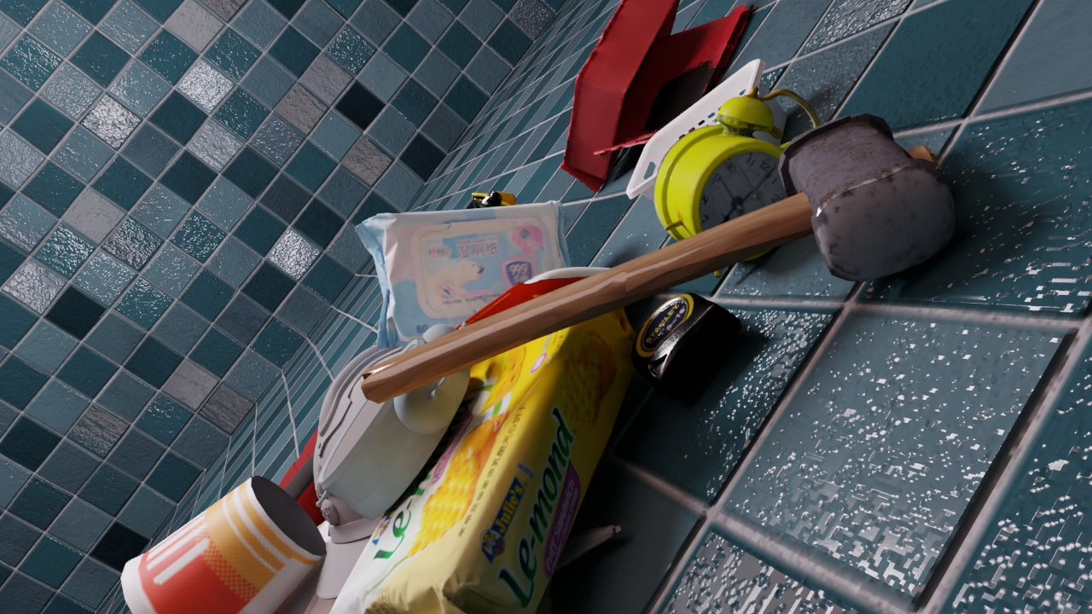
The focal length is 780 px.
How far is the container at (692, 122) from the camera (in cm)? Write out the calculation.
Opposite edges: (625, 193), (785, 115)
Actual size ≈ 14.0 cm
Size in the image = √((785 - 625)² + (193 - 115)²) = 178 px
Distance from the camera = focal length · actual size / size in the image = 780 · 14.0 / 178 = 61.3 cm
